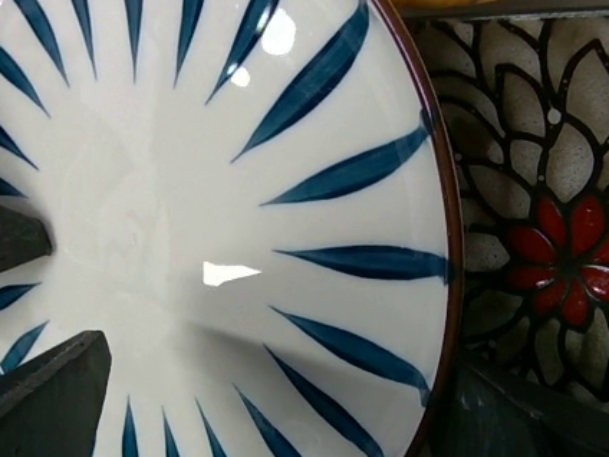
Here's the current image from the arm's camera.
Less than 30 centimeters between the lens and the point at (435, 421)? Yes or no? Yes.
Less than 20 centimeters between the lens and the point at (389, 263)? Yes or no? Yes.
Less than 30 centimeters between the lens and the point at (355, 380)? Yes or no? Yes.
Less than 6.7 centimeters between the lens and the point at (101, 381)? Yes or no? No.
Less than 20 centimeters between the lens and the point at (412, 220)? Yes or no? Yes.
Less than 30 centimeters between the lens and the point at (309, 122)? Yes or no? Yes.
